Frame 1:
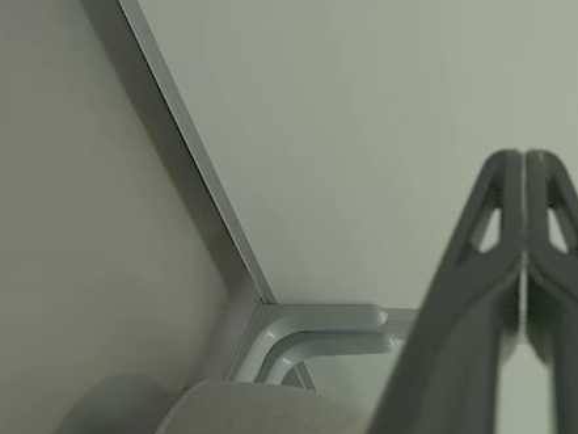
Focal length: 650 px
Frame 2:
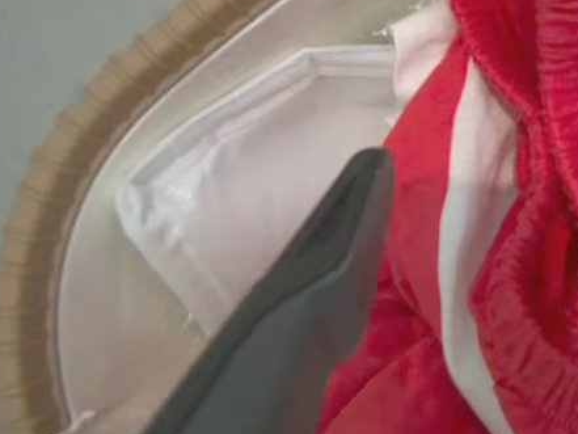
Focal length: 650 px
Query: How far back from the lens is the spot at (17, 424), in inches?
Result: The spot at (17, 424) sits about 5.8 inches away.
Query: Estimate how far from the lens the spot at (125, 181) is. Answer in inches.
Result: It's about 6.4 inches away.
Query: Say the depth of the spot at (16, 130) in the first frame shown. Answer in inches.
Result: Around 26.8 inches.
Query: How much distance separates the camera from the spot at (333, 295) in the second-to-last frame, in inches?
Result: Estimated at 36.1 inches.
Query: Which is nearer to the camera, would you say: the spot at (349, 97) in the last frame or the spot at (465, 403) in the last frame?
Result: Closer: the spot at (465, 403) in the last frame
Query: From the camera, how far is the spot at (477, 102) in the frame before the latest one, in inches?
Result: It's roughly 24.8 inches from the lens.
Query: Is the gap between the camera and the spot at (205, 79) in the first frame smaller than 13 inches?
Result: no
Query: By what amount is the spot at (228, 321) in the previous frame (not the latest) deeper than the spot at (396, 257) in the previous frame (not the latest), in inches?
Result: The gap is 7.5 inches.
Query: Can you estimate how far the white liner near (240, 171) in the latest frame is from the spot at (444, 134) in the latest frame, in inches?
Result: I get 2.2 inches.
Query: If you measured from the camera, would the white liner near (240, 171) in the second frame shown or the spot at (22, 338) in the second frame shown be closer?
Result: The spot at (22, 338) in the second frame shown, by the look of it.
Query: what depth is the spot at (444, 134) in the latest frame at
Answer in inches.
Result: Somewhere near 5.8 inches.
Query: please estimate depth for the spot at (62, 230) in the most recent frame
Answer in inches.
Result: It's roughly 6.2 inches from the lens.
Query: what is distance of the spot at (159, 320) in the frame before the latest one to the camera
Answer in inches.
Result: It's roughly 34.6 inches from the lens.
